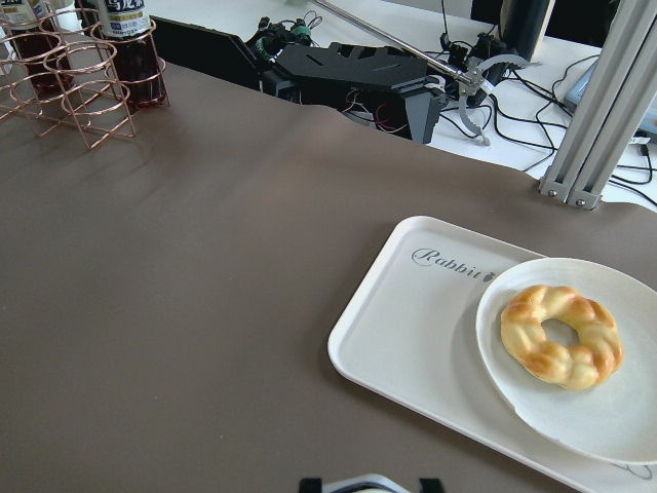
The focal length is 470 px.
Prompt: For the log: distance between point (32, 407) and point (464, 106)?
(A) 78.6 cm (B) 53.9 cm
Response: (A)

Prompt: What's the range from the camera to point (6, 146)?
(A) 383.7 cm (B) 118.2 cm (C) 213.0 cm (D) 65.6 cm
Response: (D)

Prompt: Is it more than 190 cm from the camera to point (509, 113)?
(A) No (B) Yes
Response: (A)

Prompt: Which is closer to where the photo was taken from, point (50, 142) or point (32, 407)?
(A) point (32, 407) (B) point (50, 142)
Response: (A)

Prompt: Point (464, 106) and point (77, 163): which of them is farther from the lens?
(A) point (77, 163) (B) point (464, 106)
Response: (B)

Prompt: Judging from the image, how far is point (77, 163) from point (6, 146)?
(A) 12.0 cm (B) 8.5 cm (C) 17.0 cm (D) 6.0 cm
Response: (A)

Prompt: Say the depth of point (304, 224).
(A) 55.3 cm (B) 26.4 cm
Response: (A)

